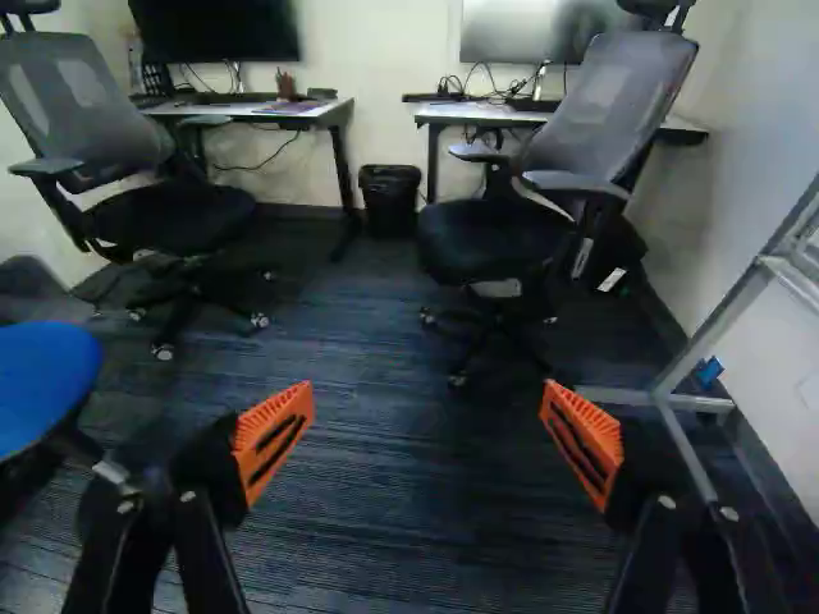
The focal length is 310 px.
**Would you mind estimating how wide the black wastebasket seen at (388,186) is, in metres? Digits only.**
0.308

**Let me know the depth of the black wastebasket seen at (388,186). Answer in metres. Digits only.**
1.798

